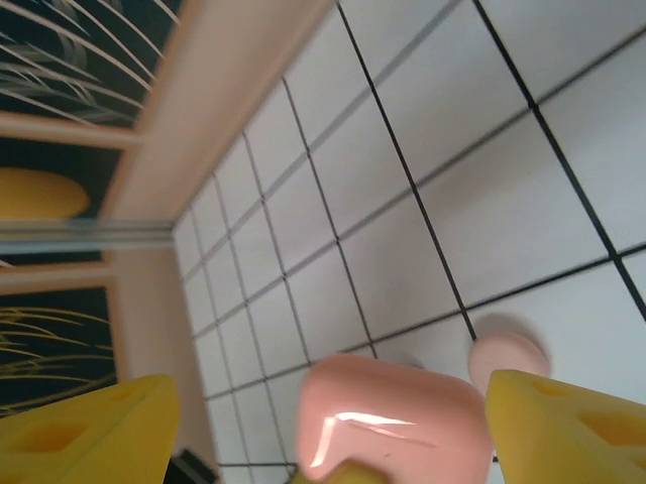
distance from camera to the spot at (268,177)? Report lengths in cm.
47.3 cm from the camera.
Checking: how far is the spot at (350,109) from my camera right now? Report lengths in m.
Maybe 0.362 m.
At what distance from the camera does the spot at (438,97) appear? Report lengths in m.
It's 0.293 m away.
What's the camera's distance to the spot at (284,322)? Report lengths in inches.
About 18.1 in from the camera.
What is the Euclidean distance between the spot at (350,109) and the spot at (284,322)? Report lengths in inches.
Estimated: 9.6 in.
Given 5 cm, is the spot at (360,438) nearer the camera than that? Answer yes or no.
No.
